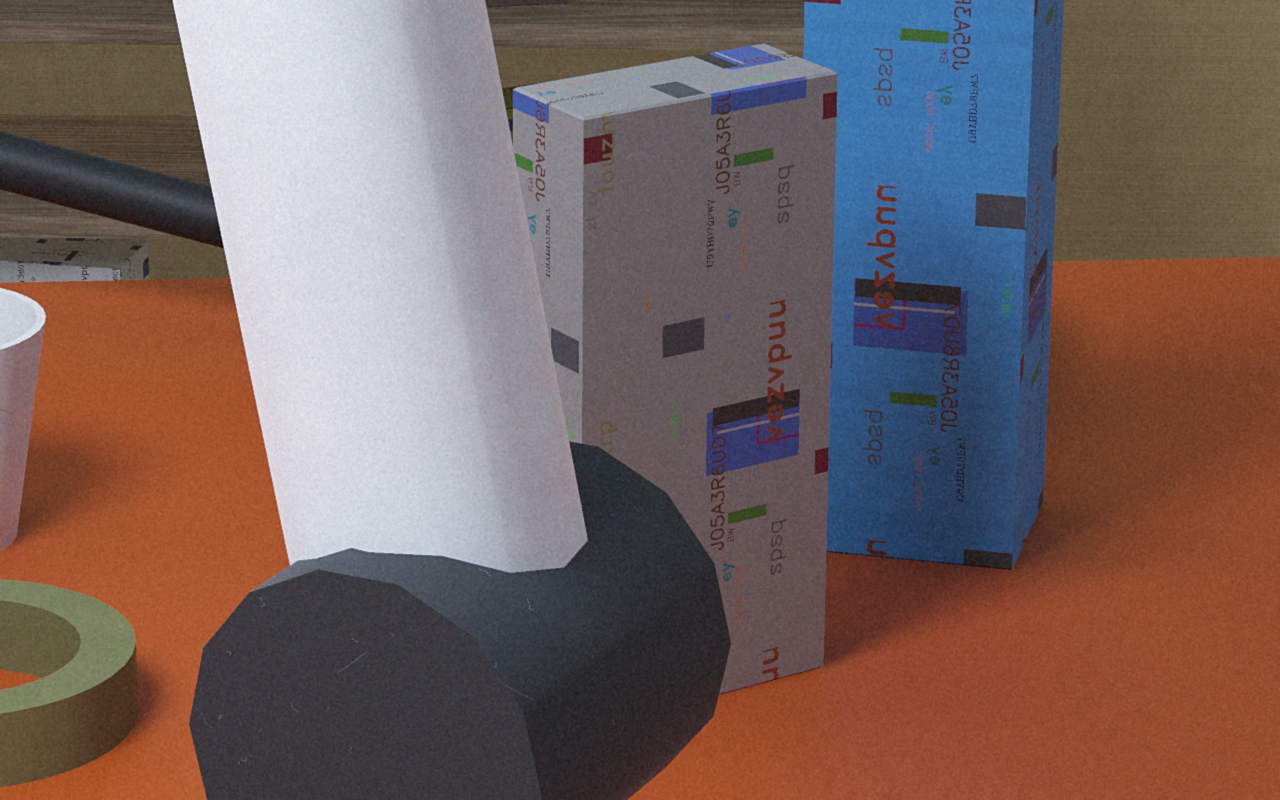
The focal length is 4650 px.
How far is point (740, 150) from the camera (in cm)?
140.1
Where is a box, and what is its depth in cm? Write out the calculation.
Position in the image: (700, 310)
Edge pixels: (666, 61), (775, 679)
Span in pixels = √((775 - 666)² + (679 - 61)²) = 628 px
Physical span ≈ 20.2 cm
Depth = focal length × physical span / span in pixels = 4650 × 20.2 / 628 = 149.6 cm
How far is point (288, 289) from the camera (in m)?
1.010
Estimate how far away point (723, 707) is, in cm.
145.1
